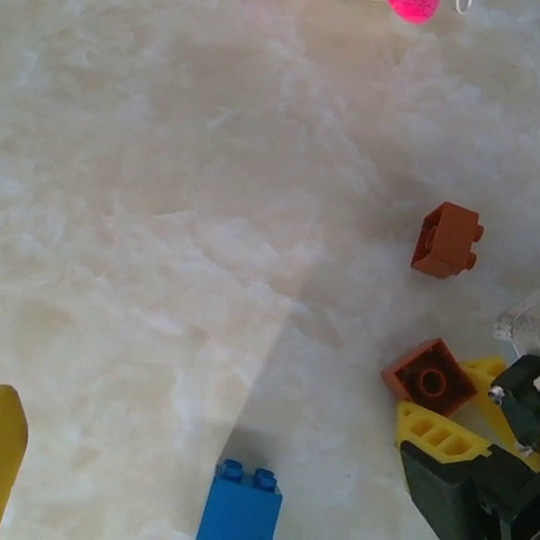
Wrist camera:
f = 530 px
> For the blue lego at (242, 503), give the up-or-down offset from the gripper's boresight in the wrist image. I need it in cm.
down by 13.4 cm
> Compute the distance between the fingertips and the orange-brown lego at (443, 253). I need it in cm.
18.9 cm
> How far should I advance the hand so its fingertips are level with the blue lego at (242, 503), in cm?
8.0 cm
